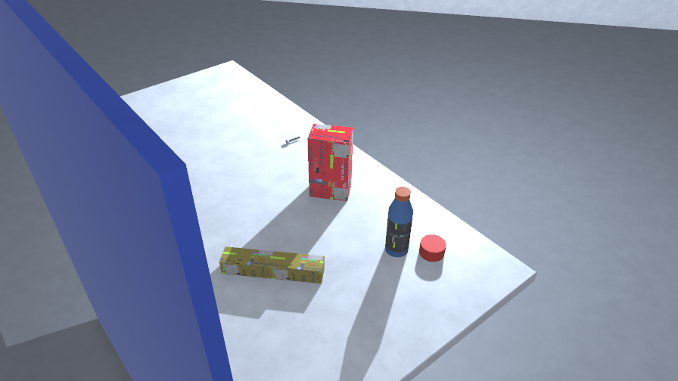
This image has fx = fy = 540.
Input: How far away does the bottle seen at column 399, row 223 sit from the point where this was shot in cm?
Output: 105.4 centimeters
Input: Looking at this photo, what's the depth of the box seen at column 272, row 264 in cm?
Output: 104.8 centimeters
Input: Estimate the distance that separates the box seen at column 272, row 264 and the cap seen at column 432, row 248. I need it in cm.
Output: 32.7 centimeters
